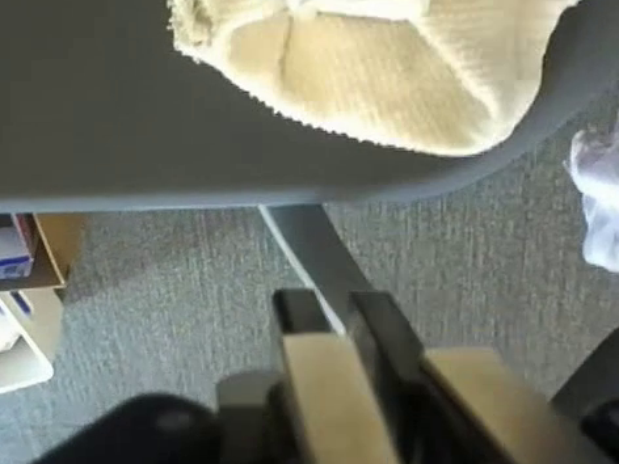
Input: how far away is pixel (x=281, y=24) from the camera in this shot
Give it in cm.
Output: 47.2 centimetres
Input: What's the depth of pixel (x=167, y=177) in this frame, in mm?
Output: 583 millimetres
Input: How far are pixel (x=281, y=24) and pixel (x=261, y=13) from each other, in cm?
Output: 1.2 centimetres
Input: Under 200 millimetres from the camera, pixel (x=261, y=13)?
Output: no
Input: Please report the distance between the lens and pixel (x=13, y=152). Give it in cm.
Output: 57.0 centimetres
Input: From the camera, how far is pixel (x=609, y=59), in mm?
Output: 538 millimetres
